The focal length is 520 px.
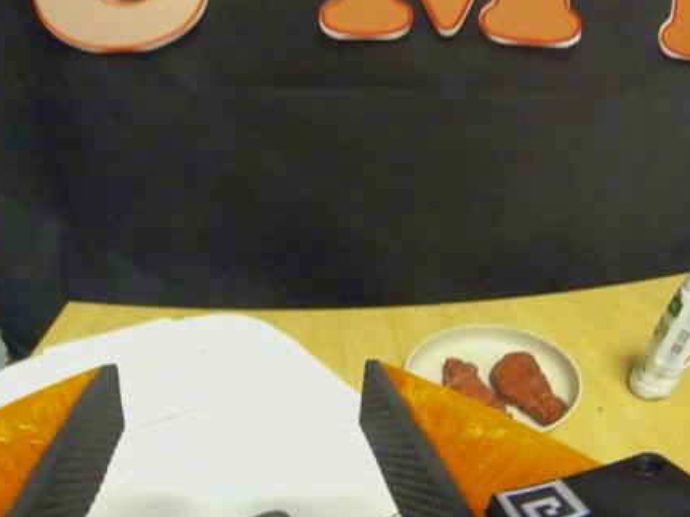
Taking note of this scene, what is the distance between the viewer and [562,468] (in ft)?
0.338

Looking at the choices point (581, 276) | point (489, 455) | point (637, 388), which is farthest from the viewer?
point (581, 276)

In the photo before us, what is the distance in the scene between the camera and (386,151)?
2.196ft

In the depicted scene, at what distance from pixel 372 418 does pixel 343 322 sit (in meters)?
0.532

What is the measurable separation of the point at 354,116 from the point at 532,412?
0.461 metres

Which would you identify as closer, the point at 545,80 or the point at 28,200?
the point at 545,80

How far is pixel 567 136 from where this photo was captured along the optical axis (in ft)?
2.211

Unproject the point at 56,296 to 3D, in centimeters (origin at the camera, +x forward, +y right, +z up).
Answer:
(83.2, -51.8, -10.0)

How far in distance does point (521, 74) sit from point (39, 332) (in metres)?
0.984

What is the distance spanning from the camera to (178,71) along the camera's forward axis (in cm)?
59.6

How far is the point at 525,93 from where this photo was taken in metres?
0.637

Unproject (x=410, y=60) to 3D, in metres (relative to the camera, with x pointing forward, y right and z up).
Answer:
(0.605, 0.093, 0.280)

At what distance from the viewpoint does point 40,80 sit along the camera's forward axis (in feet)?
1.967

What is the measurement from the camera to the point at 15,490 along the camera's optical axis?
0.080 m

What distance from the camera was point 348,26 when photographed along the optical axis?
57.6cm

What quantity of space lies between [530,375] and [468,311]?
7.06 inches

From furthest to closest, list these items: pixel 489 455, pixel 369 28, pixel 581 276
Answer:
1. pixel 581 276
2. pixel 369 28
3. pixel 489 455

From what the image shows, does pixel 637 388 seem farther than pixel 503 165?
No

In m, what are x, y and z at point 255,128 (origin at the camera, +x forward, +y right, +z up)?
(0.644, -0.116, 0.193)

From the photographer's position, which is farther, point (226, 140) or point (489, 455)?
point (226, 140)

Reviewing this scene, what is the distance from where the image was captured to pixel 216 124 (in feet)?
2.091

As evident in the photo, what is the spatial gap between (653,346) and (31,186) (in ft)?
2.982

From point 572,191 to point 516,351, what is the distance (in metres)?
0.301
